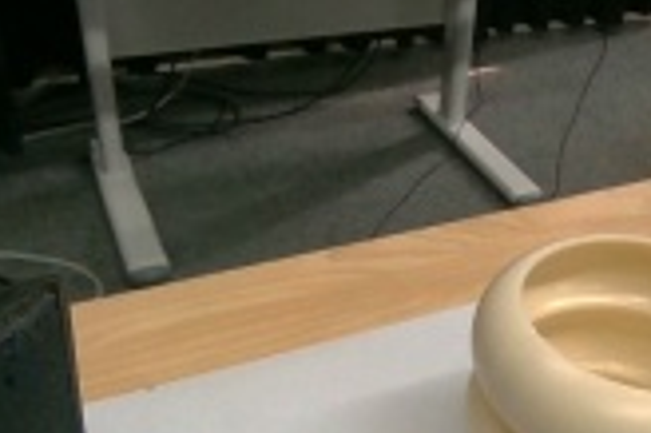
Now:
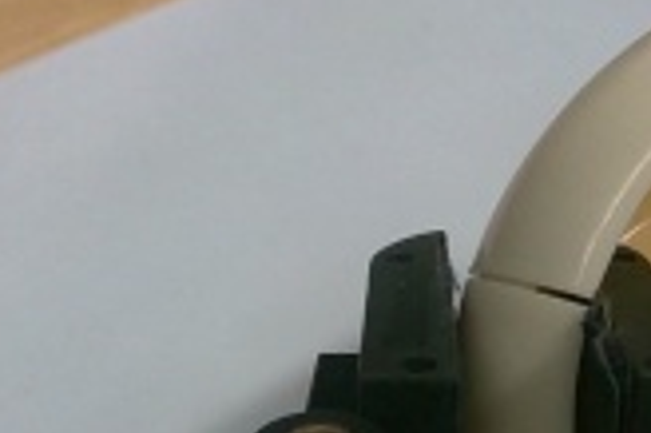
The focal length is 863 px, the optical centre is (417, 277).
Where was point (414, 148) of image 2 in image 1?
out of view
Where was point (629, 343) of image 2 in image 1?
on the gripper
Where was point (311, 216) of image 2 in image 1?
out of view
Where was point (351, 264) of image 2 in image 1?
out of view
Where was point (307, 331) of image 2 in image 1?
out of view
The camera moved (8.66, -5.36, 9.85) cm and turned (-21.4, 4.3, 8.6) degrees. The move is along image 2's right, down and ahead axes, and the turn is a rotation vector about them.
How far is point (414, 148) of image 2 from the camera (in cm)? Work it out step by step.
Same point in image 1: out of view, so can't triangulate
Estimated depth ≈ 26.8 cm
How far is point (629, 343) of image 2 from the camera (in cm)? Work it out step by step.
Same point in image 1: it moves with the camera, so can't triangulate
Estimated depth ≈ 8.2 cm
